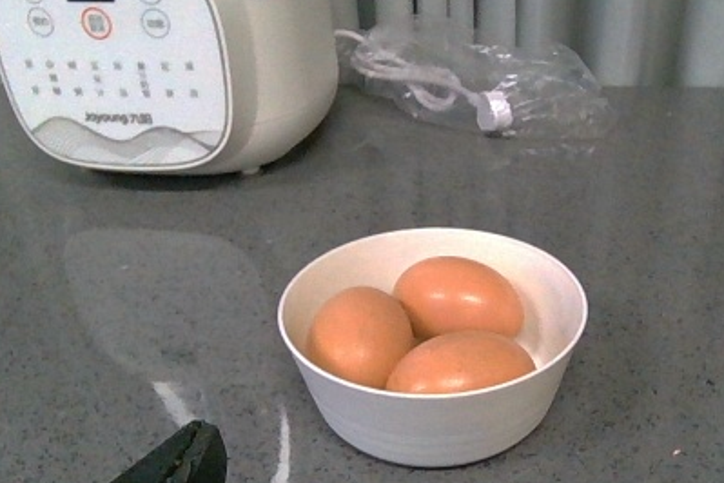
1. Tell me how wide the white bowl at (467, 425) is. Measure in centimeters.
About 10.7 centimeters
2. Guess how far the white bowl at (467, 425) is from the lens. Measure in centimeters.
About 24.1 centimeters
